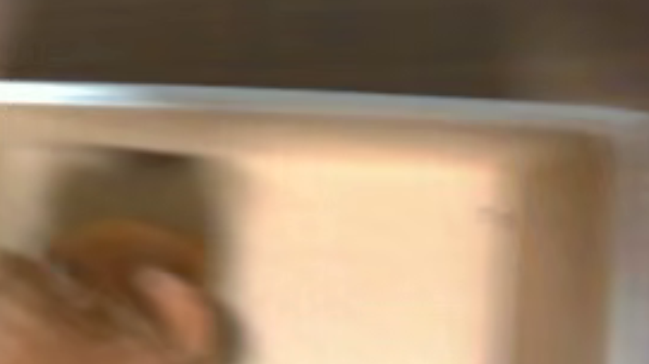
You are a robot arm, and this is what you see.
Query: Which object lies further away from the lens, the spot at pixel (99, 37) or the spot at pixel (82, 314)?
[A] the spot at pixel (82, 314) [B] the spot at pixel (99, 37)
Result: [B]
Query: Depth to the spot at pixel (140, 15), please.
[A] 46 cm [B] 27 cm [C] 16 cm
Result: [B]
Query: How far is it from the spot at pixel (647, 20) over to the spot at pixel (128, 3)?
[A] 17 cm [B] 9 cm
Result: [A]
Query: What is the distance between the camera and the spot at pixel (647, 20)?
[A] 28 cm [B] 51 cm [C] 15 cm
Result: [A]
